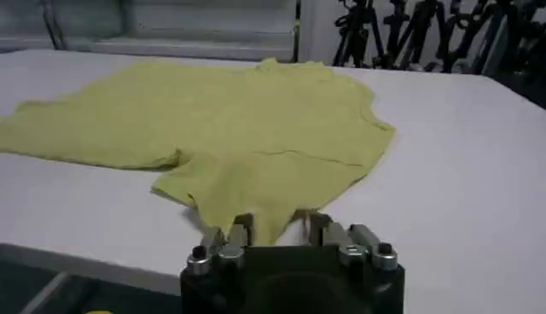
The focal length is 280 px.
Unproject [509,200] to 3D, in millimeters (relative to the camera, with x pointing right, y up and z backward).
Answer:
(205, -34, -246)

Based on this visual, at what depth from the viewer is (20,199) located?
0.236 meters

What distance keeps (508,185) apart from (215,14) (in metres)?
1.404

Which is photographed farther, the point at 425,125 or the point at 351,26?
the point at 351,26

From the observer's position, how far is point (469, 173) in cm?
27.8

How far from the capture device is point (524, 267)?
0.191m

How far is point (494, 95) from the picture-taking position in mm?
448

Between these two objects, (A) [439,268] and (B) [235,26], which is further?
(B) [235,26]

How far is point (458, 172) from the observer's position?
0.917 ft

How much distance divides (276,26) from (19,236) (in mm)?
1184

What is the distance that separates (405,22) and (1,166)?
133.7 cm

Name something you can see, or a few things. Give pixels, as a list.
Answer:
- T-shirt [247,128]

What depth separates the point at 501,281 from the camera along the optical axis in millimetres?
182

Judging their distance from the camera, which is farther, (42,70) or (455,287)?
(42,70)

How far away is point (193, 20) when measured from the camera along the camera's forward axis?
1.267 meters

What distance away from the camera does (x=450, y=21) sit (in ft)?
3.866

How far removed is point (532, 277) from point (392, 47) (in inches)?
46.59

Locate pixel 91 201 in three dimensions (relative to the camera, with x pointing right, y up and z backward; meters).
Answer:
(-0.156, -0.033, -0.236)
